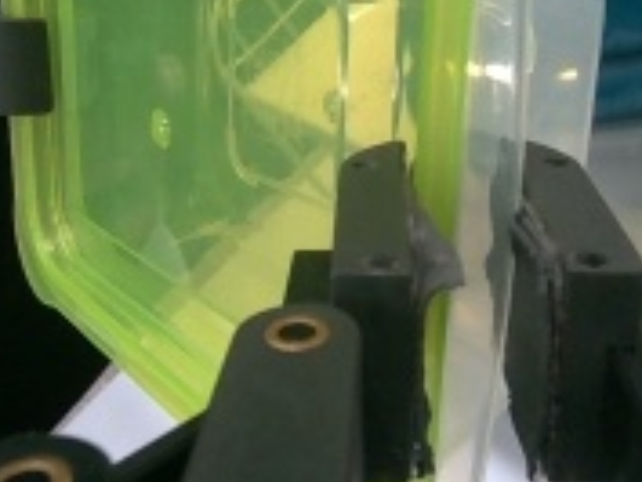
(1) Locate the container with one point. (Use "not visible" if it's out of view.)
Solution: (241, 34)
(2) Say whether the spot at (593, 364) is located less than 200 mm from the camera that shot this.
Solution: Yes
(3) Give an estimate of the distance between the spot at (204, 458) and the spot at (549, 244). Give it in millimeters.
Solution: About 41 mm
